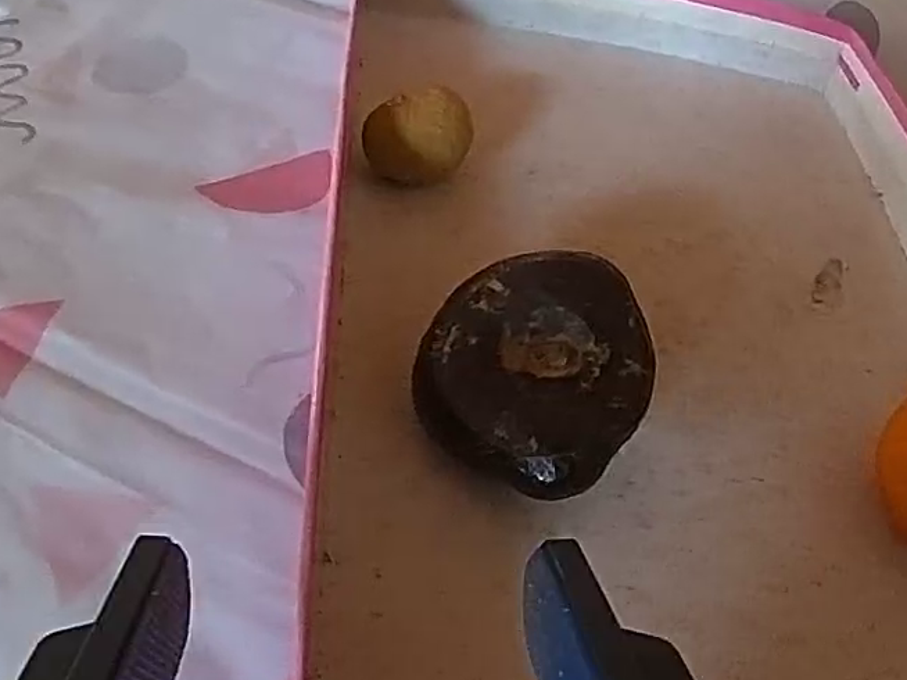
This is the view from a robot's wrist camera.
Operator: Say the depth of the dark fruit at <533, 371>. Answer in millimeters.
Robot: 158 mm
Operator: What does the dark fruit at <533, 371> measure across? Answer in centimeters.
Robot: 4.4 cm
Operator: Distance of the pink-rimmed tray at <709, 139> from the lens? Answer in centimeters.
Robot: 25.2 cm
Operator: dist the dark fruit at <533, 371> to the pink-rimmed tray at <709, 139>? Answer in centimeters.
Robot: 14.2 cm
